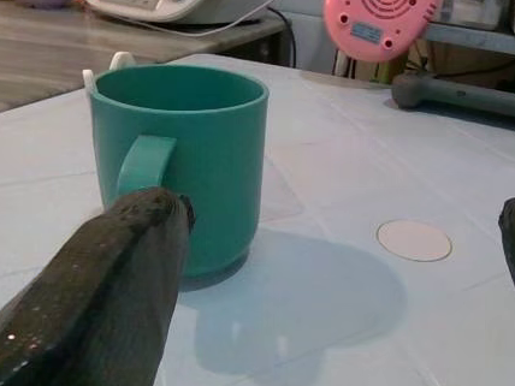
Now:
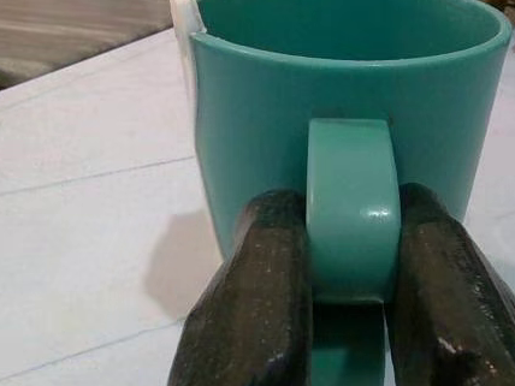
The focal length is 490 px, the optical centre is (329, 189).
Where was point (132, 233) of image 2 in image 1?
[67, 212]
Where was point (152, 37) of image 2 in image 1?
hidden
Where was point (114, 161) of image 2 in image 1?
[57, 170]
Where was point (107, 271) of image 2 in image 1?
[47, 232]
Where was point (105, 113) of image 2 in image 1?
[51, 139]
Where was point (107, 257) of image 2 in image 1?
[48, 225]
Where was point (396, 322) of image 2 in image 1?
on the gripper
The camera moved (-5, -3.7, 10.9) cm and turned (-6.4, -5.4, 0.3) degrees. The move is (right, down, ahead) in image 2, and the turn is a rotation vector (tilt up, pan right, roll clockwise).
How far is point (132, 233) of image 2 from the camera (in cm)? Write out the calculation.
Match in image 1: (67, 212)
Lens distortion: small
Without the rotation = (67, 212) rotated by (6.4, 5.4, -0.3) degrees = (124, 159)
Shift in y = 159 − 233 = -74 px
Pixels from centre = 159 − 189 = -30 px
Depth = (focal length × move down − pixels from centre × move ahead) / shift = (490 × (-3.7) − (-30) × 10.9) / (-74) = (-1813 − (-327)) / (-74) = -1486 / (-74) = 20.1 cm
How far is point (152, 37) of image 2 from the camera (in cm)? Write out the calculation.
Match in image 1: hidden, so can't triangulate
Depth by eye ≈ 42.3 cm
